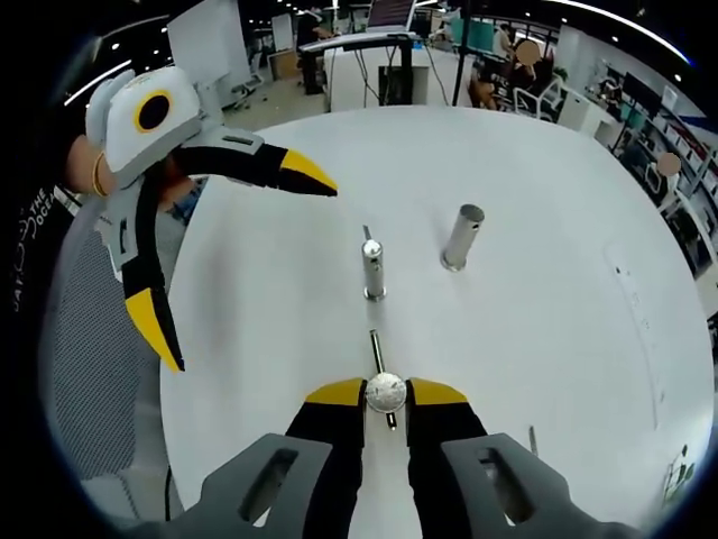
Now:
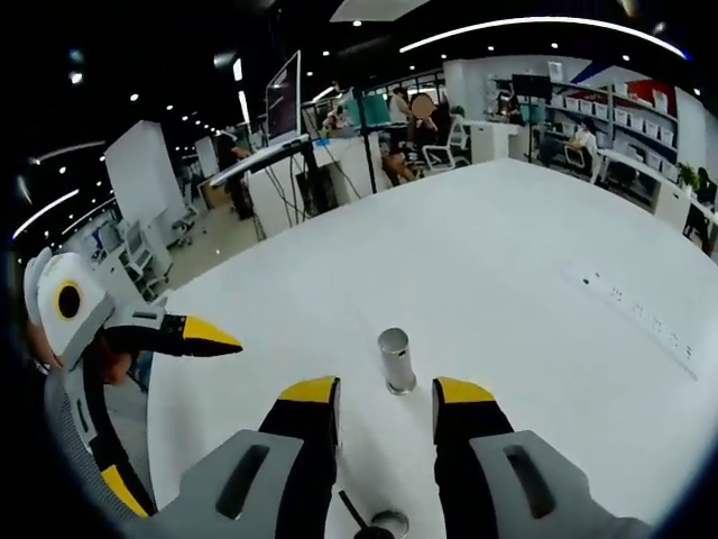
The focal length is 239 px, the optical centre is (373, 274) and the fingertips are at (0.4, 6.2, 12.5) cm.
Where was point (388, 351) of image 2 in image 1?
[467, 219]
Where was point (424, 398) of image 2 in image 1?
[469, 283]
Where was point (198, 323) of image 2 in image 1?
[298, 158]
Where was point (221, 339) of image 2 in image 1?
[320, 178]
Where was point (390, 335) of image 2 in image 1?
[471, 208]
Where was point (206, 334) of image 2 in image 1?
[306, 169]
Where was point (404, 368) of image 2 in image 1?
[467, 245]
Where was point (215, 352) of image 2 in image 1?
[306, 190]
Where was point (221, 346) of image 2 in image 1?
[317, 185]
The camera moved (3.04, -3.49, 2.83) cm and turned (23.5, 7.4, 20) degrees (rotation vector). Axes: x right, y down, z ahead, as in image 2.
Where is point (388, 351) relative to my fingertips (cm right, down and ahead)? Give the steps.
Same point in image 1: (467, 219)
Lens distortion: too large to triangulate
Depth by eye ≈ 14.1 cm
Right of the camera ≈ 0.9 cm
Down from the camera ≈ 4.7 cm
Offset = (right, down, depth) - fingertips = (0.9, 4.7, 14.1) - (0.4, 6.2, 12.5) = (0.5, -1.5, 1.6) cm
Between the fingers? no
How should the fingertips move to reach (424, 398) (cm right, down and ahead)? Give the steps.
Same point in image 1: (469, 283)
Lens distortion: too large to triangulate
Depth by eye ≈ 17.1 cm
Right of the camera ≈ 4.1 cm
Down from the camera ≈ 9.9 cm
Offset = (right, down, depth) - fingertips = (4.1, 9.9, 17.1) - (0.4, 6.2, 12.5) = (3.7, 3.7, 4.6) cm
Between the fingers? no
